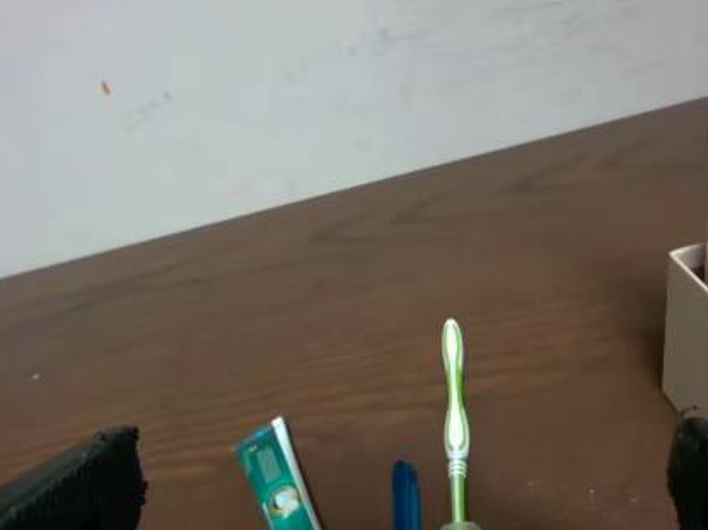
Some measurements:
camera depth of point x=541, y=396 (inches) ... 12
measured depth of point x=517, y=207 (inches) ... 20
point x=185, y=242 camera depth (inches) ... 24
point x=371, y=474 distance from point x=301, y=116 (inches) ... 16
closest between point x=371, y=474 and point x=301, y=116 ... point x=371, y=474
